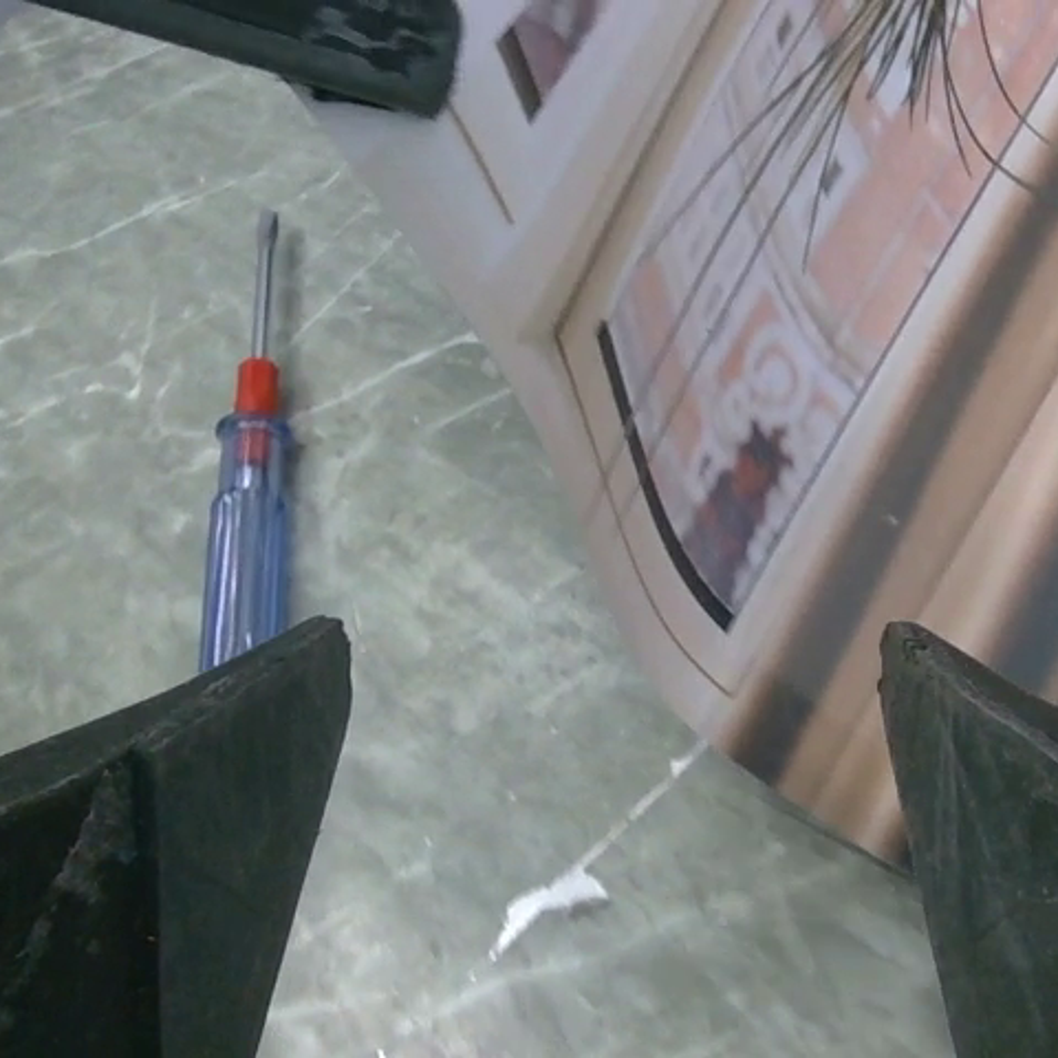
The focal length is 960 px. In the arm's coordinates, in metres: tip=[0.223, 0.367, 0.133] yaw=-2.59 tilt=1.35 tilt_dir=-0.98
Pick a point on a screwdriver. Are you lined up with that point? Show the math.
Screwdriver: pixel (243, 578)
Going straight down, the gripper lands at: (712, 800)
Gap right in the image ≈ -0.140 m
Gap up in the image ≈ 0.067 m
Image right, in the arm's axes = (cos(yaw), sin(yaw)) = (cos(-2.59), sin(-2.59)) = (-0.852, -0.524)
Image up, in the arm's axes = (-sin(yaw), cos(yaw)) = (0.524, -0.852)
Move = gap right × image right + gap up × image up = -0.140 × (-0.852, -0.524) + 0.067 × (0.524, -0.852) = (0.154, 0.016) m
Goal = tip + move = (0.223, 0.367) + (0.154, 0.016) = (0.377, 0.383) m
Distance to move = √(0.154² + 0.016²) = 0.155 m
Lined up (within 0.02 m)? 0.155 ≥ 0.02, so no
